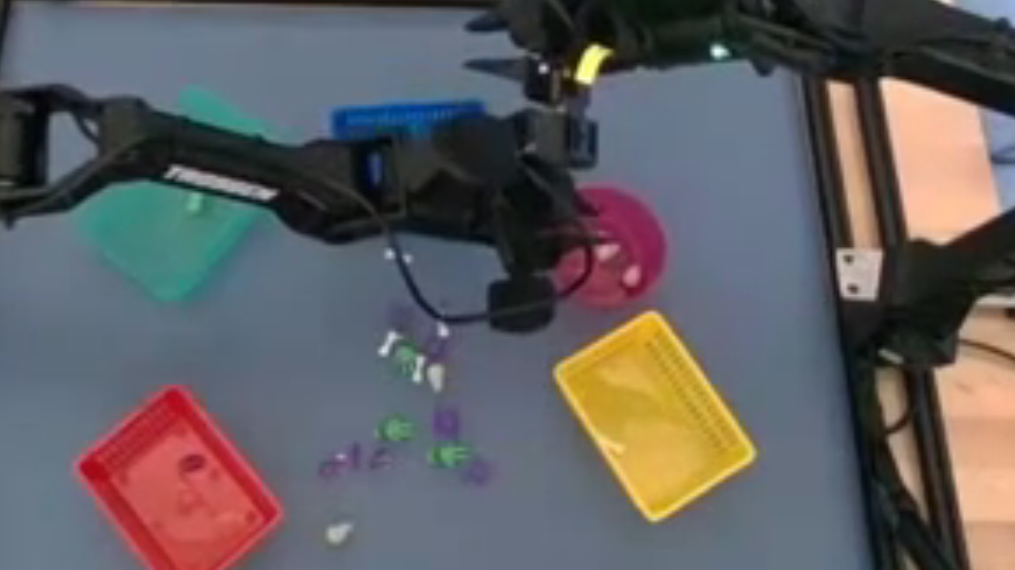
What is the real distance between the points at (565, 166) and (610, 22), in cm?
9.7
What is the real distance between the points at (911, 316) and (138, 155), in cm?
62.7
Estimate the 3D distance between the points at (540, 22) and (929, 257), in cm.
44.8
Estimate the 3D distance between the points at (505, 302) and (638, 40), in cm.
29.1
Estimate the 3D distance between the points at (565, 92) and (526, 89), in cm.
2.8
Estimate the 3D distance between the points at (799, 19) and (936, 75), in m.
0.092
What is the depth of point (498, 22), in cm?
79.5
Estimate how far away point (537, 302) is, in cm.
89.4
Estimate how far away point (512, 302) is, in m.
0.905
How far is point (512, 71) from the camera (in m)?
0.771
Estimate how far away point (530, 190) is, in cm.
87.2
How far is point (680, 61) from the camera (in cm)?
70.0
